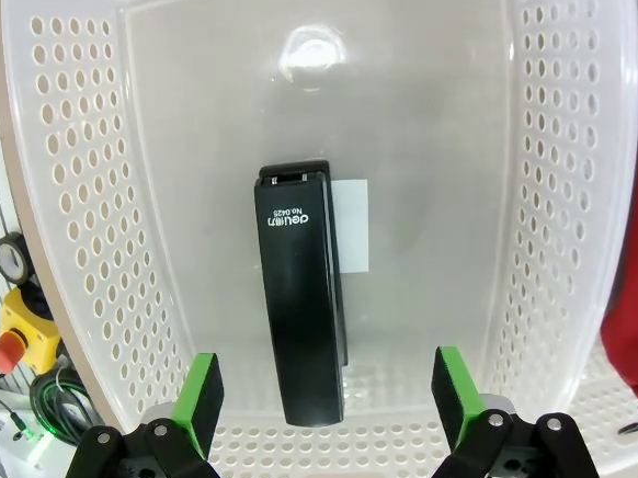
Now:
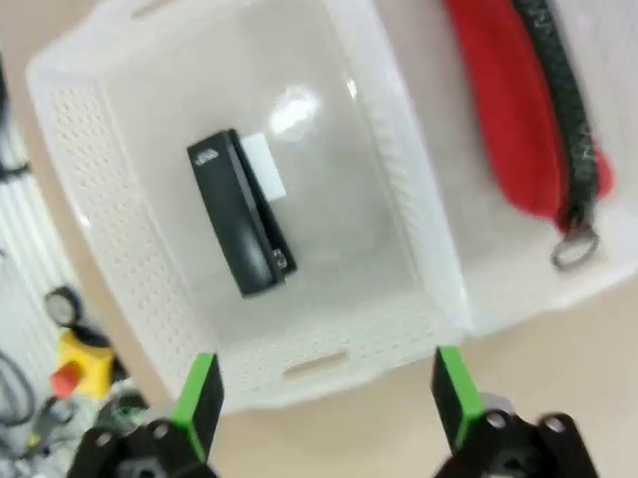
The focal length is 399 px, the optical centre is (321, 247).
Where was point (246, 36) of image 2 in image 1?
[394, 23]
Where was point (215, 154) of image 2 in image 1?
[303, 217]
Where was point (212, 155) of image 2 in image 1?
[297, 217]
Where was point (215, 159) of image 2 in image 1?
[300, 225]
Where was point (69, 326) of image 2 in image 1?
[18, 283]
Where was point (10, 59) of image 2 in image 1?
out of view
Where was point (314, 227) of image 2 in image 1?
[386, 319]
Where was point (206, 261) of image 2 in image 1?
[225, 318]
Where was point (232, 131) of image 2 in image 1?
[326, 168]
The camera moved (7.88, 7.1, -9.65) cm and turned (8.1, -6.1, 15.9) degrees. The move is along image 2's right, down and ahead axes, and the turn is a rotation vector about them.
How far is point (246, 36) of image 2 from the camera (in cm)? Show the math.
Same point in image 1: (394, 23)
Lens distortion: too large to triangulate
Depth by eye: about 25.9 cm
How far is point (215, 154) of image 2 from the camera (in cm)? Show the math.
Same point in image 1: (303, 217)
Lens distortion: small
Without the rotation = (303, 217) rotated by (-8.1, 6.1, -15.9) degrees = (345, 273)
Parallax in x = 345 - 215 = 130 px
Pixels from centre = 345 - 321 = 24 px
Depth = (focal length * move right - pixels from centre * move ahead) / parallax = (399 * 7.88 - 24 * (-9.65)) / 130 = (3144.12 - (-231.6)) / 130 = 3375.72 / 130 = 26.0 cm
